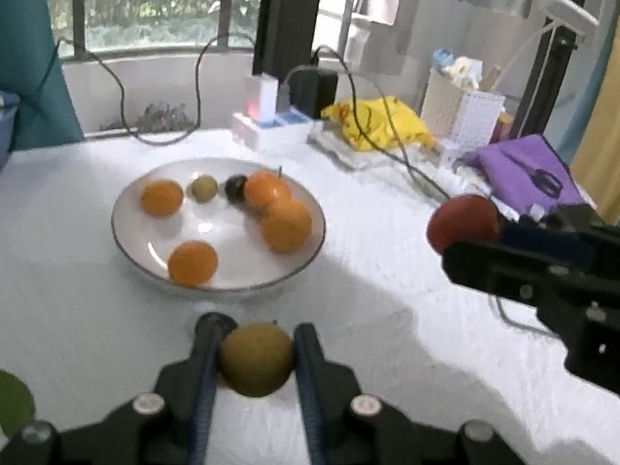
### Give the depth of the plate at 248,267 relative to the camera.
about 29.3 centimeters

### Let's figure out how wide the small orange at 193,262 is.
about 3.5 centimeters

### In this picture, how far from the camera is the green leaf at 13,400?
about 18.1 centimeters

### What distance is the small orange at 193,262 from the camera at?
about 25.6 centimeters

